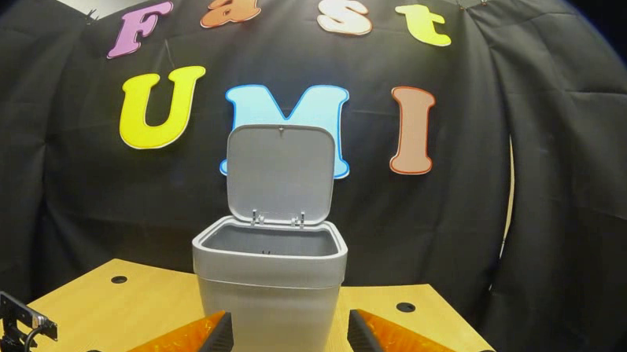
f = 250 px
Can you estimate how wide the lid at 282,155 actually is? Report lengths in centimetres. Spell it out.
Nineteen centimetres
